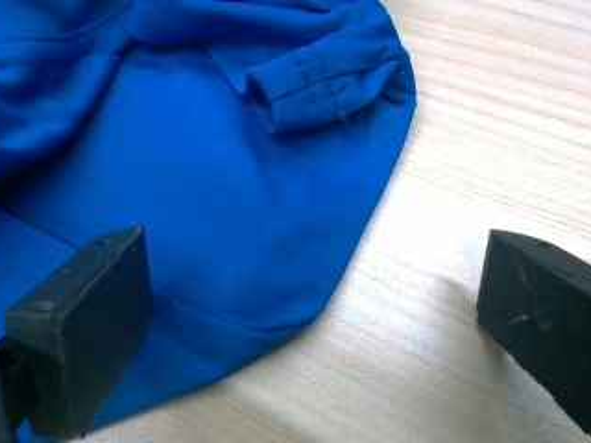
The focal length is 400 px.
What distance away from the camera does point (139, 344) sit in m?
0.079

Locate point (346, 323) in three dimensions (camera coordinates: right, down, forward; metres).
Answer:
(0.013, 0.026, 0.101)

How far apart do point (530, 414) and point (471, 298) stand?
0.028 meters

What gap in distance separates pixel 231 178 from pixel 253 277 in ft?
0.091

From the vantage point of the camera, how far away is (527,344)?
7.7 centimetres

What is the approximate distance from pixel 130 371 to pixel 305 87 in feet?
0.254

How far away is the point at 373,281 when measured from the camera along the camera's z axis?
0.106 m

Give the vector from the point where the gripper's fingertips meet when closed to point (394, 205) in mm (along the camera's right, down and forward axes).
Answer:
(25, -13, 4)

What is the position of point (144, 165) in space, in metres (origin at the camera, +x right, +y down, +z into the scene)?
(-0.040, -0.015, 0.106)

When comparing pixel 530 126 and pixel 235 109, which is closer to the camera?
pixel 235 109

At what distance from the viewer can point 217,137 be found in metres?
0.107

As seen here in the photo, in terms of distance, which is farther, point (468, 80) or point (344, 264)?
point (468, 80)

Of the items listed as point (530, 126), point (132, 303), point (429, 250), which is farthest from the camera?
point (530, 126)

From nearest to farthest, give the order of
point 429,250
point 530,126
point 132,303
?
point 132,303
point 429,250
point 530,126

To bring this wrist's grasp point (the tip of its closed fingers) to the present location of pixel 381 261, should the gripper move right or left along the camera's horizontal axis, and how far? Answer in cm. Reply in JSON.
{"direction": "right", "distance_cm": 1.9}

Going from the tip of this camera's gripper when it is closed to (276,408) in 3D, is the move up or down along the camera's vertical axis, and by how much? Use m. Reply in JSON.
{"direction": "down", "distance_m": 0.034}

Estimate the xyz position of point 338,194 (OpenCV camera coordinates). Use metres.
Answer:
(0.011, -0.007, 0.100)

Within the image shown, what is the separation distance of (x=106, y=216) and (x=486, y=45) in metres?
0.146

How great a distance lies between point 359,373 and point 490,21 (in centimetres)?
14.5

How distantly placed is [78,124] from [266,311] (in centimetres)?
7.8

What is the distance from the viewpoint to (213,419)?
0.294ft

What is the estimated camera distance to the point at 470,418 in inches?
3.59

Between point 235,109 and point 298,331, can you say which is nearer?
point 298,331

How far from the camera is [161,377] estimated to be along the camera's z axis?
3.39 inches

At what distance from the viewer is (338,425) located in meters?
0.090

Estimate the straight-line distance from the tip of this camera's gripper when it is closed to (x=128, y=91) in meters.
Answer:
0.074

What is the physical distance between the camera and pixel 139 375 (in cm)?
8.5
